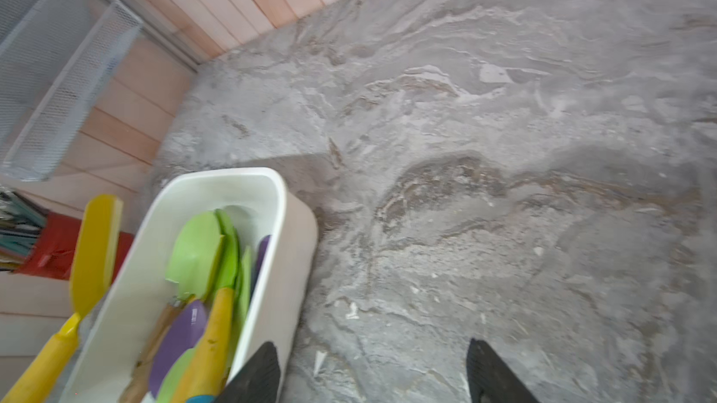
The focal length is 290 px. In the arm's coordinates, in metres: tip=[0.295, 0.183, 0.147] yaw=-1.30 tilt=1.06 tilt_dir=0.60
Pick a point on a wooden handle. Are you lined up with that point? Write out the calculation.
Wooden handle: pixel (132, 395)
Where the gripper would land if lowered vertically: (476, 364)
Error right in the picture ≈ -0.351 m
Error up in the picture ≈ -0.030 m
Picture right, in the arm's axes = (cos(yaw), sin(yaw)) = (cos(-1.30), sin(-1.30)) = (0.267, -0.964)
Picture up, in the arm's axes = (-sin(yaw), cos(yaw)) = (0.964, 0.267)
Move = error right × picture right + error up × picture up = -0.351 × (0.267, -0.964) + (-0.030) × (0.964, 0.267) = (-0.123, 0.330) m
New position = tip + move = (0.295, 0.183) + (-0.123, 0.330) = (0.172, 0.513) m
Length of the move = √((-0.123)² + 0.330²) = 0.352 m
Lined up (within 0.02 m)? 0.352 ≥ 0.02, so no
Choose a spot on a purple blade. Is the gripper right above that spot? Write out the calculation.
Purple blade: pixel (184, 334)
Where the gripper would land if lowered vertically: (476, 364)
Error right in the picture ≈ -0.309 m
Error up in the picture ≈ 0.024 m
Picture right, in the arm's axes = (cos(yaw), sin(yaw)) = (cos(-1.30), sin(-1.30)) = (0.267, -0.964)
Picture up, in the arm's axes = (-sin(yaw), cos(yaw)) = (0.964, 0.267)
Move = error right × picture right + error up × picture up = -0.309 × (0.267, -0.964) + 0.024 × (0.964, 0.267) = (-0.059, 0.304) m
New position = tip + move = (0.295, 0.183) + (-0.059, 0.304) = (0.236, 0.487) m
Length of the move = √((-0.059)² + 0.304²) = 0.310 m
Lined up (within 0.02 m)? 0.310 ≥ 0.02, so no
